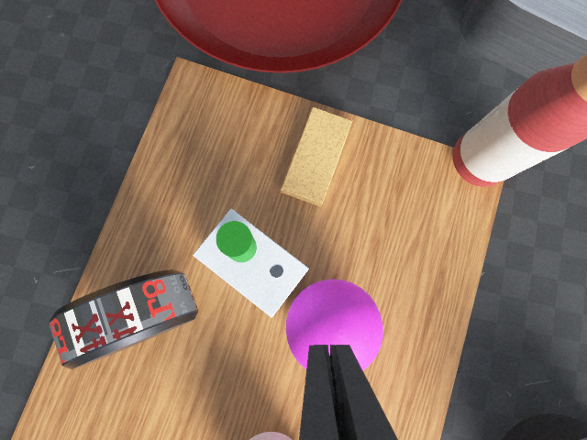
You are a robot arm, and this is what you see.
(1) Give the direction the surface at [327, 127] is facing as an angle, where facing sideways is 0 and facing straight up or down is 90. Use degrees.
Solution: 90 deg
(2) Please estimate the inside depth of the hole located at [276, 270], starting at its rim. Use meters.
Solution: 0.01 m
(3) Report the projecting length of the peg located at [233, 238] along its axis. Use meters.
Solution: 0.04 m
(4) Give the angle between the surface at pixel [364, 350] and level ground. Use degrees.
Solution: 37 deg
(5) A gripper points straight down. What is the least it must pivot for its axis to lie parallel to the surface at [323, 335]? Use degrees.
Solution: 69 deg
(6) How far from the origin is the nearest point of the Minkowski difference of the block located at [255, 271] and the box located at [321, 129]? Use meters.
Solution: 0.04 m
